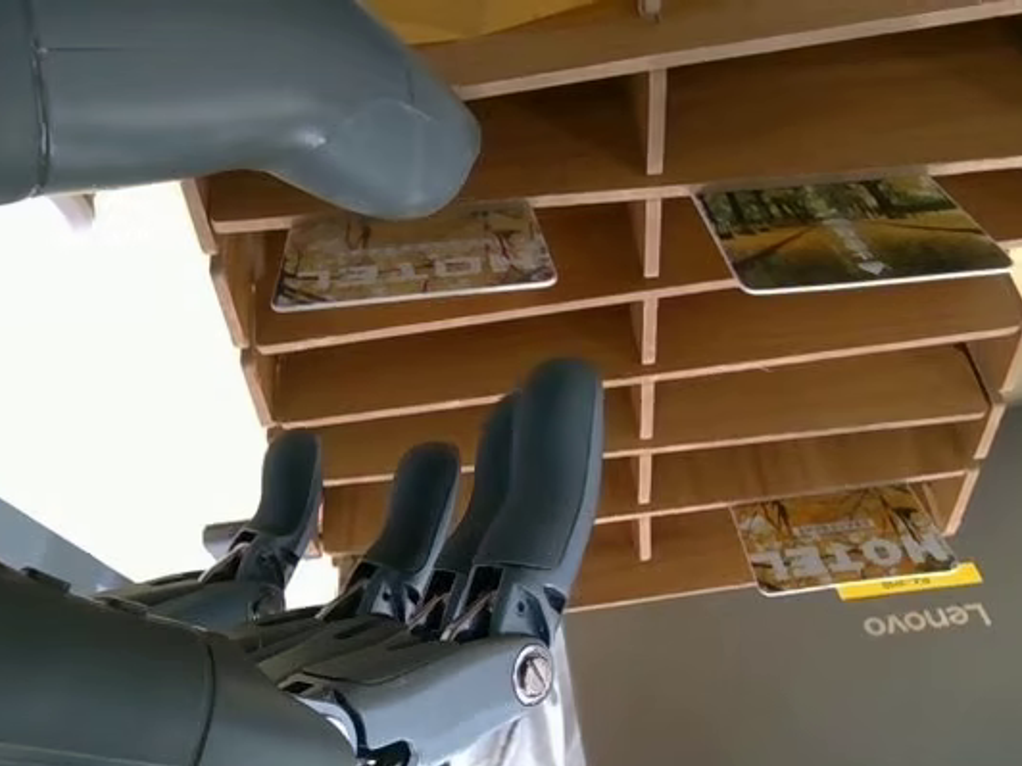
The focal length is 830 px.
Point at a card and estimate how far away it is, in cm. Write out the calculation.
Pixel: (878, 231)
Edge pixels: (720, 243), (978, 226)
Apparent span = √((978 - 720)² + (243 - 226)²) = 259 px
Actual span ≈ 5.2 cm
Depth = focal length × actual span / apparent span = 830 × 5.2 / 259 = 16.7 cm
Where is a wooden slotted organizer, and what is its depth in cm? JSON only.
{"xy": [788, 394], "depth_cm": 22.9}
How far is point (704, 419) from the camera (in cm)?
22.6
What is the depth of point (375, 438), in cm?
22.7
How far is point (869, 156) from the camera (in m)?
0.178
